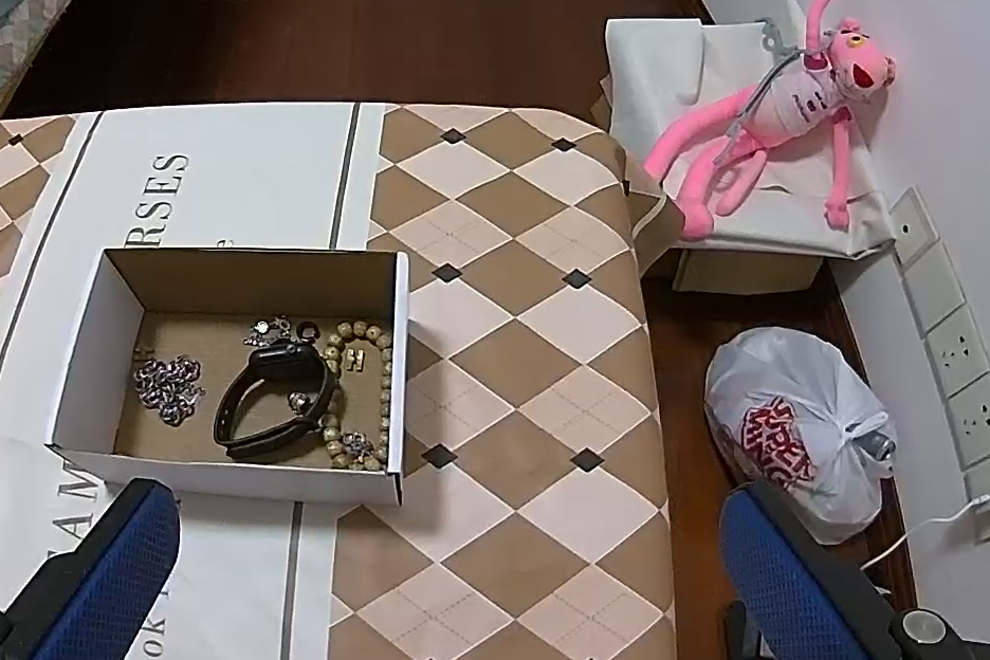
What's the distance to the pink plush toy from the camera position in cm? 73.5 centimetres.
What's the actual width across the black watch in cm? 7.4 centimetres.
